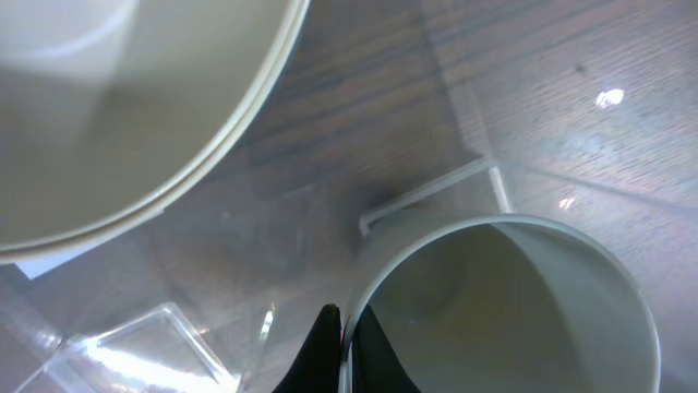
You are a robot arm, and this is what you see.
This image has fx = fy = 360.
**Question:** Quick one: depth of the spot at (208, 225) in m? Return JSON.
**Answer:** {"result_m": 0.17}

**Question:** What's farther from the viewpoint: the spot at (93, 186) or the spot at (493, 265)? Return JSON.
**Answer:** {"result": "spot at (493, 265)"}

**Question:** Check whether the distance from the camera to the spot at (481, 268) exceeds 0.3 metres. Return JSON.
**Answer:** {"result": false}

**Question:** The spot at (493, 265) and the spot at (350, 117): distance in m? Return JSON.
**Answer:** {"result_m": 0.10}

